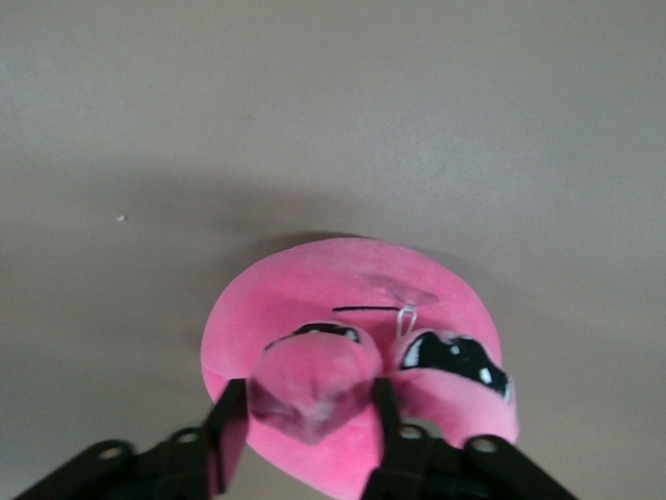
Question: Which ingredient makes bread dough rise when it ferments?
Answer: Yeast

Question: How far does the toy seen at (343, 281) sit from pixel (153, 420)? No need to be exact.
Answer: 24 centimetres

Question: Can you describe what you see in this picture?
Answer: A round pink plush toy with black and white eyes rests on a plain grey surface, with my two black gripper fingers in front of it.

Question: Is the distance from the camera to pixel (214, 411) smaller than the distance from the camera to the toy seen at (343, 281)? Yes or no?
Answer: yes

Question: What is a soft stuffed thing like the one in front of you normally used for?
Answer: Playing and cuddling

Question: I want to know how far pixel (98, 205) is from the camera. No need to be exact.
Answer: 31 centimetres

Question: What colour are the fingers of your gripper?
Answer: Black

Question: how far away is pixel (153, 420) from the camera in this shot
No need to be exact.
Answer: 34 centimetres

